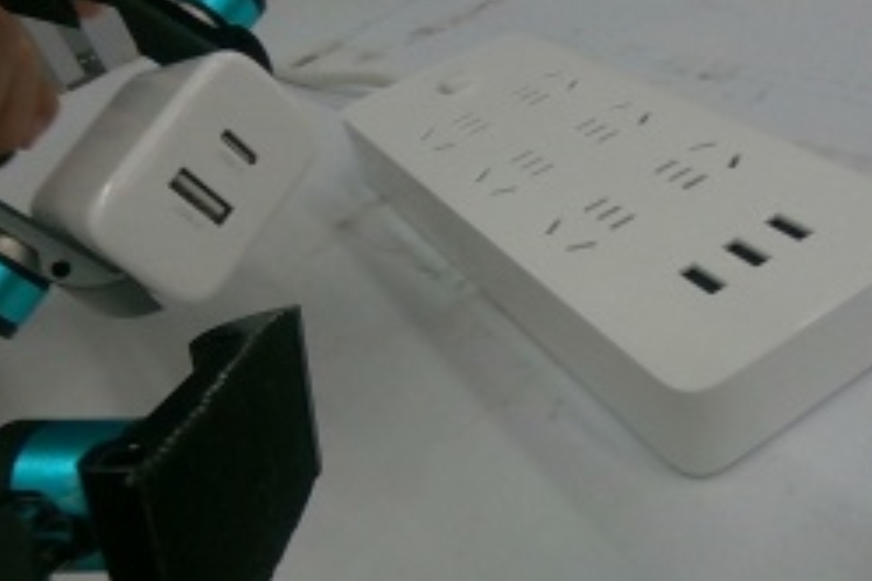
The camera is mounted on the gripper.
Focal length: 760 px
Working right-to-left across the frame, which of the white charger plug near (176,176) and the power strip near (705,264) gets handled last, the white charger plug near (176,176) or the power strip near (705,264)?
The white charger plug
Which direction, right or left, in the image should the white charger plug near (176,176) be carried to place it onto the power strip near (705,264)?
Right
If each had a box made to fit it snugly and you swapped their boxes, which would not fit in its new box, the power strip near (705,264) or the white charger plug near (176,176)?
The power strip
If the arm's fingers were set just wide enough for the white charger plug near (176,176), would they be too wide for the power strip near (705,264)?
No
